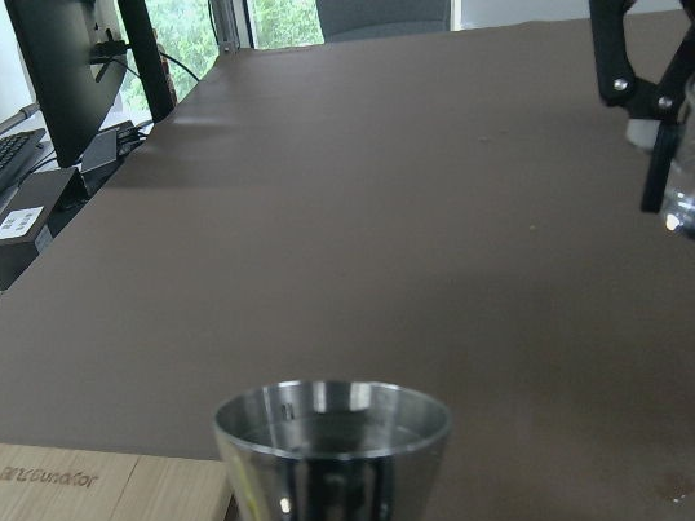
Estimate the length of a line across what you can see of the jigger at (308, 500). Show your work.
Real span ≈ 3.4 cm
Opposite edges: (237, 500), (425, 500)
Span in pixels = 425 − 237 = 188 px
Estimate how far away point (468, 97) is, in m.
0.840
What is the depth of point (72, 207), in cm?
89.5
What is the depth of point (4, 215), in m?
0.847
